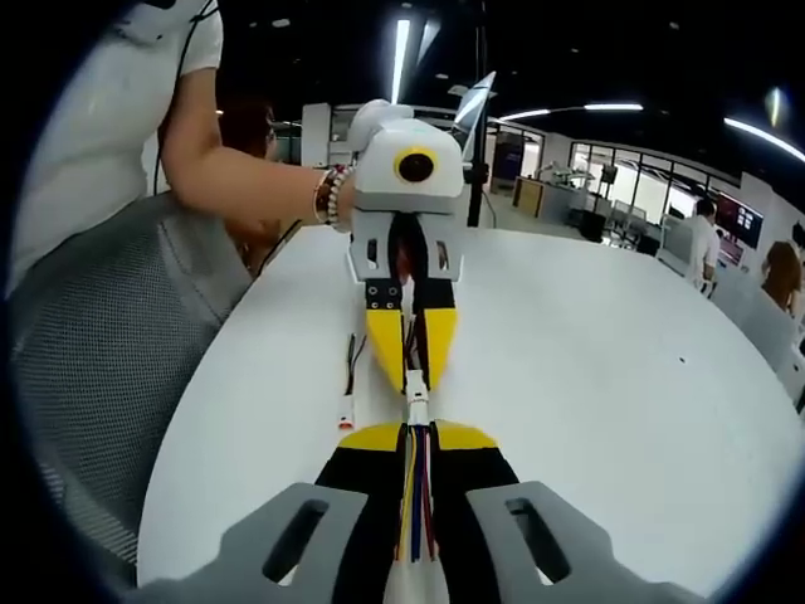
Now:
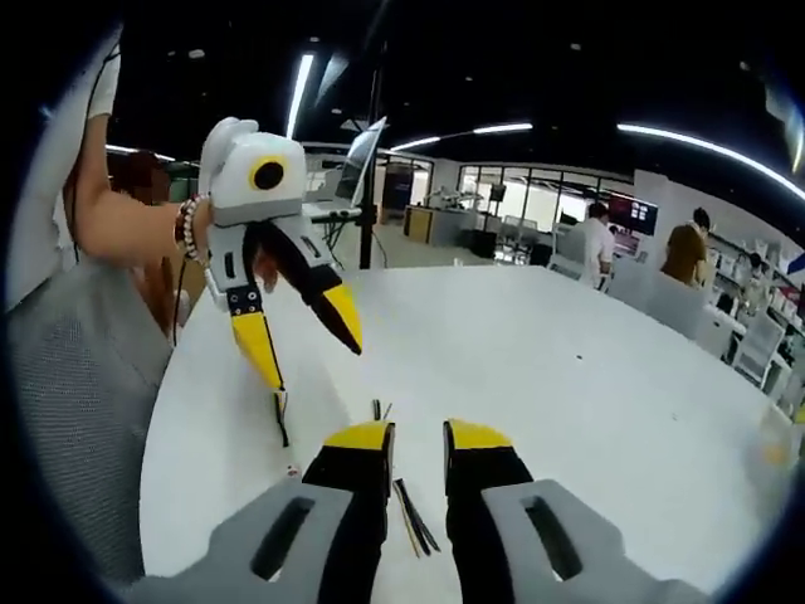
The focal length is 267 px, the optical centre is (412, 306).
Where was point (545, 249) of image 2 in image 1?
[652, 242]
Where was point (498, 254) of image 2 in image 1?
[605, 240]
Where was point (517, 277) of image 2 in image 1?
[624, 262]
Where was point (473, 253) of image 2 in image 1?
[581, 234]
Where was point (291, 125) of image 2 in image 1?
[395, 88]
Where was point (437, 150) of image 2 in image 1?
[547, 123]
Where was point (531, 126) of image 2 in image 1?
[641, 107]
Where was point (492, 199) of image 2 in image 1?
[603, 180]
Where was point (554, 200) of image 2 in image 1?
[663, 191]
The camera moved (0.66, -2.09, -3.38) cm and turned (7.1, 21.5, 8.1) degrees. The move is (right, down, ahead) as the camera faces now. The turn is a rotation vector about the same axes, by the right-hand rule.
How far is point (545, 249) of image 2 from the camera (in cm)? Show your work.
Match in image 1: (652, 242)
Lens distortion: too large to triangulate
Depth by eye ≈ 391.7 cm
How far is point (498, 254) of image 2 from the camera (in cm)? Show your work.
Match in image 1: (605, 240)
Lens distortion: too large to triangulate
Depth by eye ≈ 467.2 cm
